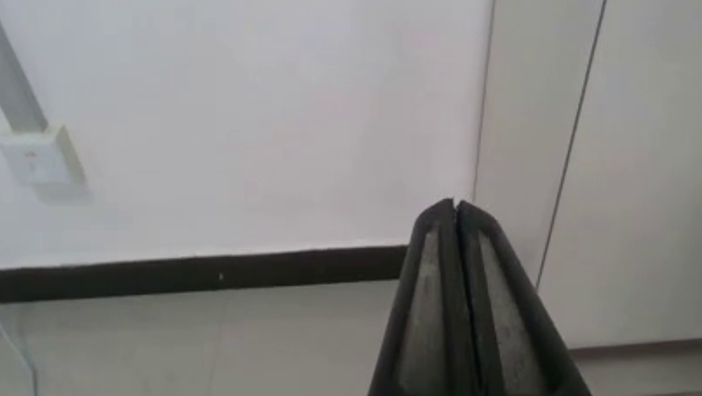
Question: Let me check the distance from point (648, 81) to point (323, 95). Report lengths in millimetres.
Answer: 347 millimetres

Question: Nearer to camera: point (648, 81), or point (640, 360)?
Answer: Point (648, 81)

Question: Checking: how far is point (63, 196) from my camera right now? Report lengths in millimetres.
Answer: 692 millimetres

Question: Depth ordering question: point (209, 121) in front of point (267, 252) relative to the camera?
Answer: Yes

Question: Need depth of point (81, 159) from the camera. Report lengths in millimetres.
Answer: 663 millimetres

